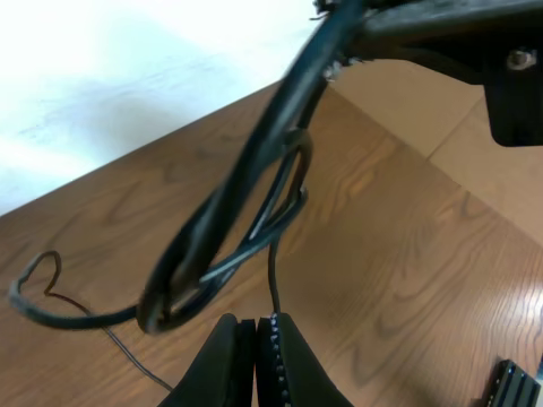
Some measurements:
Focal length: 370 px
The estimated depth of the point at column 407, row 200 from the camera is 83.3 centimeters.
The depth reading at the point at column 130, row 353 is 49.8 centimeters.
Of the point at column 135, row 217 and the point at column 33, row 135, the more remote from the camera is the point at column 135, row 217.
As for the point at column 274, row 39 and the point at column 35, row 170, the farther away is the point at column 274, row 39.
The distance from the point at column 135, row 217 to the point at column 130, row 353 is 22.4 centimeters.
